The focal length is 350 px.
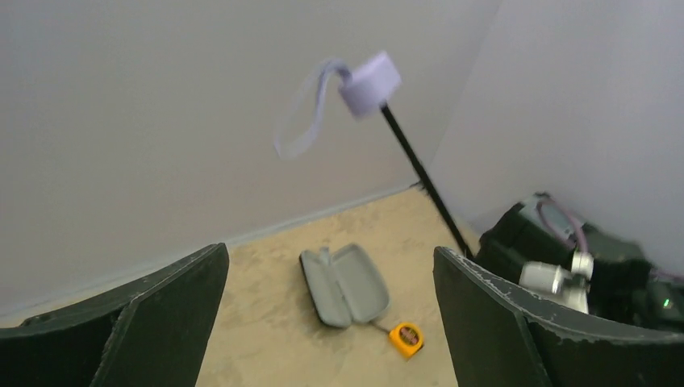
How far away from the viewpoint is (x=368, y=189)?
99.1 cm

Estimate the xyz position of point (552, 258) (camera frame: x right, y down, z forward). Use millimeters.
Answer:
(419, 129, 703)

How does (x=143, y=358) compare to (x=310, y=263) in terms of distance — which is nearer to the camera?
(x=143, y=358)

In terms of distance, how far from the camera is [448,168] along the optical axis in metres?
1.092

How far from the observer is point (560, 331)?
0.063 m

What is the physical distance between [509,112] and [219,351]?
2.816 feet

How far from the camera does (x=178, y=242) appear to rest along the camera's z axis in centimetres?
68.1

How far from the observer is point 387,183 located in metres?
1.034

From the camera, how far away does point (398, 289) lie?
0.771 meters

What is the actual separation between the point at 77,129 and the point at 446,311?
53.6 centimetres

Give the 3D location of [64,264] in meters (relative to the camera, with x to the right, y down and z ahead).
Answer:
(-0.461, 0.113, 0.563)

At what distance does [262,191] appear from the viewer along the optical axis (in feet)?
2.429

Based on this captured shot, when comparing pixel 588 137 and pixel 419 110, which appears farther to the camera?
pixel 419 110

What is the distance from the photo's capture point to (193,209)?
0.656 metres

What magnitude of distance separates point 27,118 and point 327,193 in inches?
23.10

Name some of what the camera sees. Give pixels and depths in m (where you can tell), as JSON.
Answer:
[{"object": "yellow tape measure", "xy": [406, 338], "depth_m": 0.656}, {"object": "handle", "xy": [370, 79]}]

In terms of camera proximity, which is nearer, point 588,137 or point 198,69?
point 198,69

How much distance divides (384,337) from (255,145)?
0.442m
